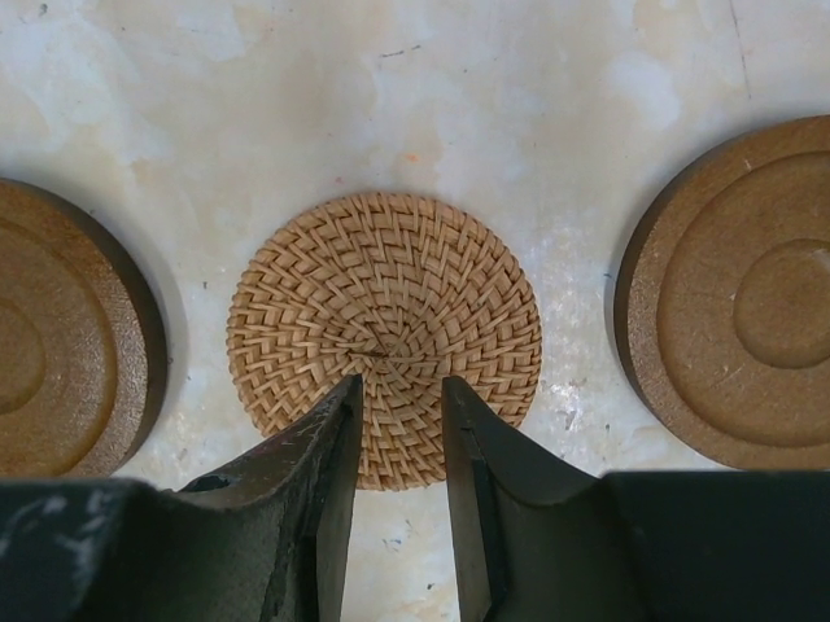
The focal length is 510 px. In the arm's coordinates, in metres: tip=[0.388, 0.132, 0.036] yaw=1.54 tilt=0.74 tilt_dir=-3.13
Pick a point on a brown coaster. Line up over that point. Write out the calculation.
Brown coaster: pixel (721, 305)
Where the gripper would land: (403, 374)
Offset right in the picture ≈ 0.096 m
Offset up in the picture ≈ 0.023 m
Picture right, in the arm's axes = (cos(yaw), sin(yaw)) = (cos(1.54), sin(1.54)) = (0.031, 1.000)
Picture up, in the arm's axes = (-sin(yaw), cos(yaw)) = (-1.000, 0.031)
Move = offset right * picture right + offset up * picture up = 0.096 * (0.031, 1.000) + 0.023 * (-1.000, 0.031) = (-0.020, 0.097) m
Target = tip + move = (0.388, 0.132) + (-0.020, 0.097) = (0.368, 0.229) m
Length of the move = sqrt((-0.020)^2 + 0.097^2) = 0.099 m
Already lined up (within 0.02 m)? 0.099 >= 0.02, so no
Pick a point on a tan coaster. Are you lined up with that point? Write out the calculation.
Tan coaster: pixel (396, 290)
Where the gripper would land: (403, 374)
Offset right in the picture ≈ -0.003 m
Offset up in the picture ≈ 0.026 m
Picture right, in the arm's axes = (cos(yaw), sin(yaw)) = (cos(1.54), sin(1.54)) = (0.031, 1.000)
Picture up, in the arm's axes = (-sin(yaw), cos(yaw)) = (-1.000, 0.031)
Move = offset right * picture right + offset up * picture up = -0.003 * (0.031, 1.000) + 0.026 * (-1.000, 0.031) = (-0.026, -0.002) m
Target = tip + move = (0.388, 0.132) + (-0.026, -0.002) = (0.362, 0.130) m
Length of the move = sqrt((-0.026)^2 + (-0.002)^2) = 0.026 m
Lined up (within 0.02 m)? 0.026 >= 0.02, so no
